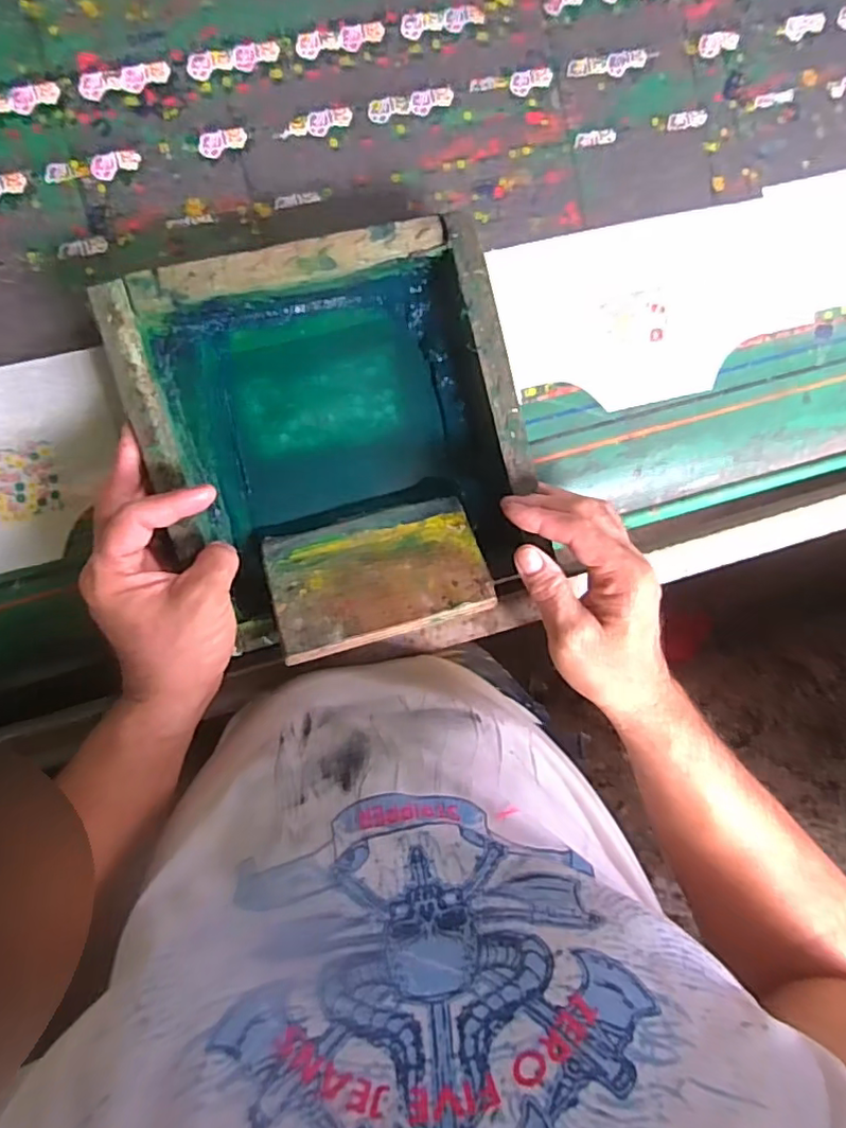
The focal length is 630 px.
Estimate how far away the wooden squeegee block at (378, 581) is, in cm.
42.6
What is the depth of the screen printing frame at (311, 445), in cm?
43.8
